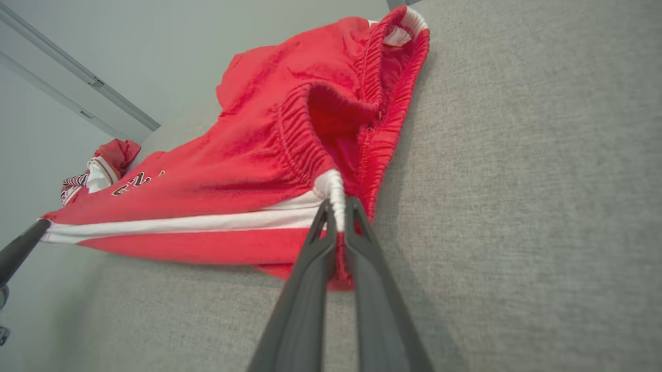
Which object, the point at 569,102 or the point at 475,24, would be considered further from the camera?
the point at 475,24

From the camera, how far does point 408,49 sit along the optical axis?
0.18 meters

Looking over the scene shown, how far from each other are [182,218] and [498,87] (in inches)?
8.17

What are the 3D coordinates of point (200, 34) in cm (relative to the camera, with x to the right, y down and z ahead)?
(-34.2, -39.9, 65.9)

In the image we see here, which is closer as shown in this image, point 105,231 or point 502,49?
point 502,49

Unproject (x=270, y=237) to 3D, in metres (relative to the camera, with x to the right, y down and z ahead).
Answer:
(-0.032, 0.028, 0.137)

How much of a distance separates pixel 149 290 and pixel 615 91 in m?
0.33

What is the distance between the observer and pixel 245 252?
0.14 meters

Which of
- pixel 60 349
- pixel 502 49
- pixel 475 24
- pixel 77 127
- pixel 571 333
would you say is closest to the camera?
pixel 571 333

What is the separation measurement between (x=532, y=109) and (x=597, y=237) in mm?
67

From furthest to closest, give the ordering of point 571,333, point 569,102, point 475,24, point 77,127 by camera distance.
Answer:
point 77,127 > point 475,24 > point 569,102 > point 571,333

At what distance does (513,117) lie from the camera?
12.7 cm

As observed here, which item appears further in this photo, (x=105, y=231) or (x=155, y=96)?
(x=155, y=96)

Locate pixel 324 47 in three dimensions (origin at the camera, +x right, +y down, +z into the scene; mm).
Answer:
(-6, -122, 222)

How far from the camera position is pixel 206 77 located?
771mm

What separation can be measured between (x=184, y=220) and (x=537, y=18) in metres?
0.26

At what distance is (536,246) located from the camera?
0.10 metres

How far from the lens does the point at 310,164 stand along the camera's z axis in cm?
12.1

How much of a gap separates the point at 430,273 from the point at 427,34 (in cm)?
15.2

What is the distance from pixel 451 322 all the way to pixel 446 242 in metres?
0.03

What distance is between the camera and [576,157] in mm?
104

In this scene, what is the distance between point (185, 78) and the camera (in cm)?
78.9

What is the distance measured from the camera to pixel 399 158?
0.15 metres
